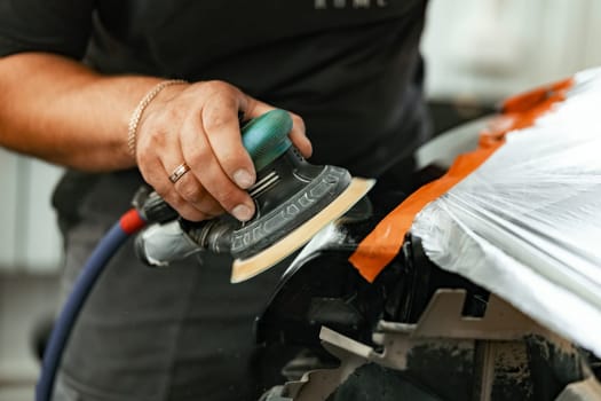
the depth at the surface at (366, 323) (centimetres)? Just the number.
113.8
Can you tell how far the teal handle grip seen at (267, 136) is from the camera (centimetres)? Just the number.
111.8
Of the orange masking tape seen at (457, 171) and the surface at (545, 268), is the latter farther from the camera? Return a boolean.
False
In this photo, does the surface at (20, 31) lie less than 300 centimeters from the point the shot was taken from? Return a boolean.
True
What distance is there between the teal handle grip seen at (267, 136) and the orange masking tape seen at (457, 171) (centimetres)? Just the number.
26.0
